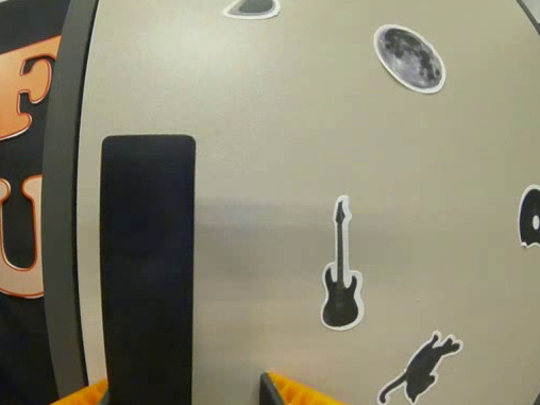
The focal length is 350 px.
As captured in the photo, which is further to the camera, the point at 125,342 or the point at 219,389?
the point at 219,389

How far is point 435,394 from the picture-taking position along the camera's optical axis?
16.2 cm

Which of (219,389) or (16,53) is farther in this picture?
(16,53)

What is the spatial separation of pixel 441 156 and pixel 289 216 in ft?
0.312

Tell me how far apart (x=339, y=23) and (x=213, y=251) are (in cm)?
15.4

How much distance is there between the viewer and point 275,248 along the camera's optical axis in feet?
0.485

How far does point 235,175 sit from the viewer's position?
0.482ft

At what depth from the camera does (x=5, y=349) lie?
20.32 inches

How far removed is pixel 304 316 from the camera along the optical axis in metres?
0.148

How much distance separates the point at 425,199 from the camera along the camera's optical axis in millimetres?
166

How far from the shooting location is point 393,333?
0.158m

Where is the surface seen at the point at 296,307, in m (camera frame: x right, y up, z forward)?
(0.013, -0.053, 0.148)

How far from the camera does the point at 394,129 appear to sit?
6.54 inches

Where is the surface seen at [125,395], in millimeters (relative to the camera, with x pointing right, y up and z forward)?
(-49, -81, 101)

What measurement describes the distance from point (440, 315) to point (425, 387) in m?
0.051

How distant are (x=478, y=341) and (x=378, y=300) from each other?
3.60 inches

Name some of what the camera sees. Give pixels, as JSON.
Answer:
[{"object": "tall black handle", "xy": [148, 298]}]

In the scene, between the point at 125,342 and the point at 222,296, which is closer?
the point at 125,342
